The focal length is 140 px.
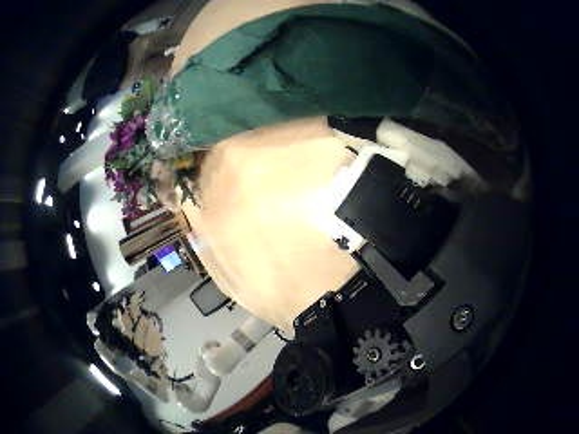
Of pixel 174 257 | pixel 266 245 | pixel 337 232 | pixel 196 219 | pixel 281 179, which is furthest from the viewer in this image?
pixel 174 257

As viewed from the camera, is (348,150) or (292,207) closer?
(348,150)

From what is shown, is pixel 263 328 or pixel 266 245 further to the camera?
pixel 263 328

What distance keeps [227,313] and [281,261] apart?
2.59m

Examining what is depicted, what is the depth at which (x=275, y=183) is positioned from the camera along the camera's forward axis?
11.5 centimetres

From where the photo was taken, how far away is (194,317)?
1.67 m

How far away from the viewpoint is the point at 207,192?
0.22 m

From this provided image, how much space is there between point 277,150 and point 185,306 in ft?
9.54

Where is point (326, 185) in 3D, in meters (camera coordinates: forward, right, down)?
(0.089, 0.028, -0.019)

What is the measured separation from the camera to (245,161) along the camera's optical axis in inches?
5.05

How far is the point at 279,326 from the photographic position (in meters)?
0.32

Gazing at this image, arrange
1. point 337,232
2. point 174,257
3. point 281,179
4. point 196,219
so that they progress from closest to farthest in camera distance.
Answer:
point 337,232, point 281,179, point 196,219, point 174,257

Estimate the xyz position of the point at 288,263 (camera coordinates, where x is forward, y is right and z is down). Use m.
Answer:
(0.153, 0.004, 0.057)

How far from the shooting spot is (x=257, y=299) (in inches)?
11.77

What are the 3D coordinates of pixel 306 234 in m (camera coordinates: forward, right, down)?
(0.118, 0.019, 0.018)

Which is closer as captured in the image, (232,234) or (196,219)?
(232,234)

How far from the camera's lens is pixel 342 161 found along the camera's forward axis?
0.08 meters

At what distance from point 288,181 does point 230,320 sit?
2647mm

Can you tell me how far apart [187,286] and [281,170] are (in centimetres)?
297.3

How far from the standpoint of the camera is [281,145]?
98 millimetres

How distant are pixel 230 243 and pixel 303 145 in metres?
0.21

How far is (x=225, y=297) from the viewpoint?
1619mm
